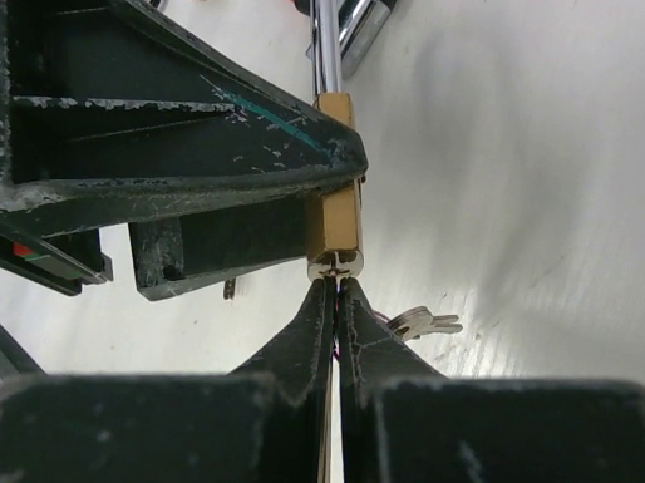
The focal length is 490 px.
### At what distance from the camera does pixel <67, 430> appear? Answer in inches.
1.3 in

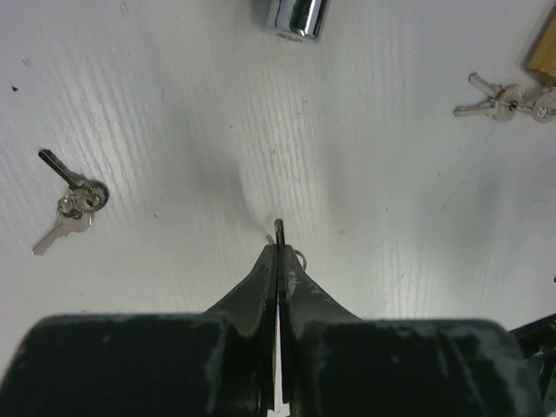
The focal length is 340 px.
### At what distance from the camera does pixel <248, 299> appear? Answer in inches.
3.5 in

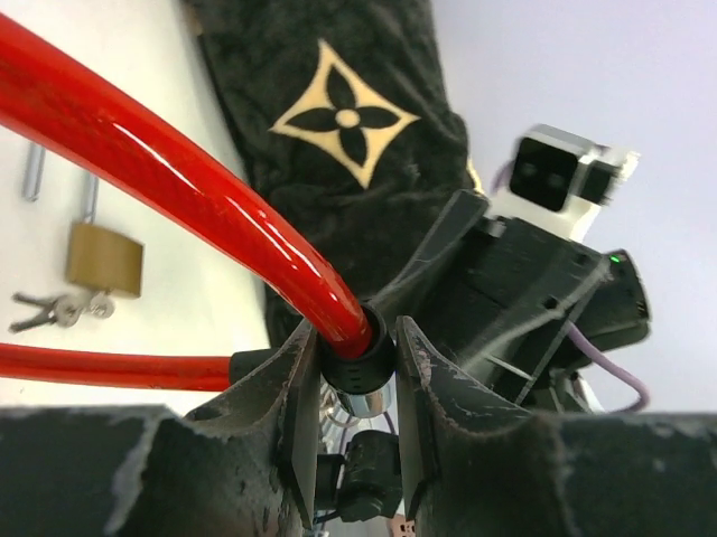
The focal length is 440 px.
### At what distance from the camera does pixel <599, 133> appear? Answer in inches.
24.6 in

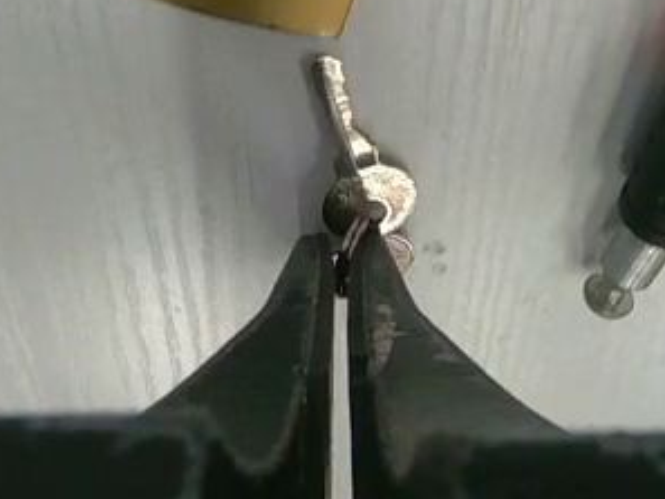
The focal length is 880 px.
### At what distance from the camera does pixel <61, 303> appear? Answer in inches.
6.2 in

